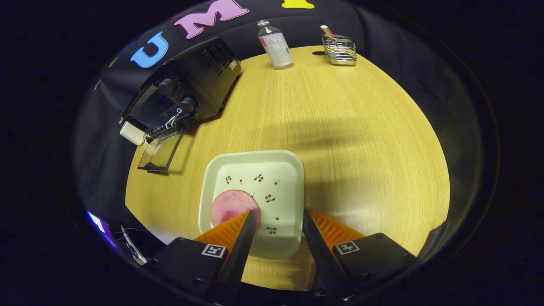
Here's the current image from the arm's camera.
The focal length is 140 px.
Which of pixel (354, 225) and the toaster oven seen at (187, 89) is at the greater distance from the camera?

the toaster oven seen at (187, 89)

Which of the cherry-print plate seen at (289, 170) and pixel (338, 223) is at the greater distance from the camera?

the cherry-print plate seen at (289, 170)

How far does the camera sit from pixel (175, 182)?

around 242 millimetres

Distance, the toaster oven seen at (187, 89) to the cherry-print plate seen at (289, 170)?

around 247 millimetres

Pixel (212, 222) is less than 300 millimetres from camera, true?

yes

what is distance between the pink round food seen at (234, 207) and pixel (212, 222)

around 50 millimetres

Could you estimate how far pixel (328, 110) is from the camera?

around 197 millimetres

